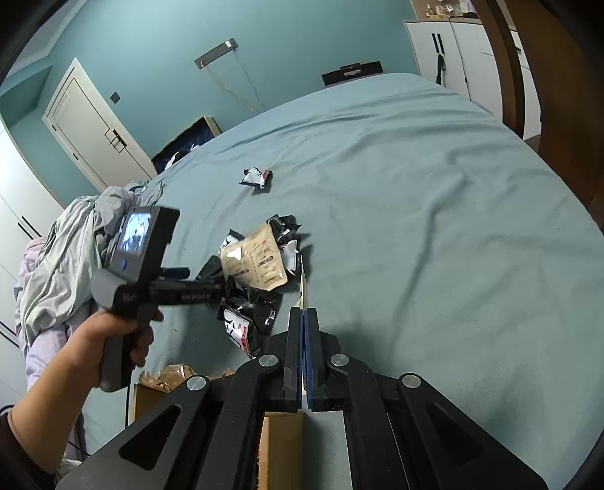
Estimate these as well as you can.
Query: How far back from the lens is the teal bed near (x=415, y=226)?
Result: 0.246 metres
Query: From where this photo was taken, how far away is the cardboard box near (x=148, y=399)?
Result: 0.184 metres
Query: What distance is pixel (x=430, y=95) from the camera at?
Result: 0.423 metres
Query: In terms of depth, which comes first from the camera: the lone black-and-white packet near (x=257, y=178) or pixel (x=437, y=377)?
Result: Pixel (x=437, y=377)
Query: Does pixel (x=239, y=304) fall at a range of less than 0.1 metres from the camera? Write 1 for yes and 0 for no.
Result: 0
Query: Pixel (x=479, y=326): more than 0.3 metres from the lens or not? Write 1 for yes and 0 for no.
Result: 0
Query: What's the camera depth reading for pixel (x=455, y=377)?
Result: 0.147 metres
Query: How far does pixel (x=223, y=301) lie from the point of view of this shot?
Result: 0.256 metres
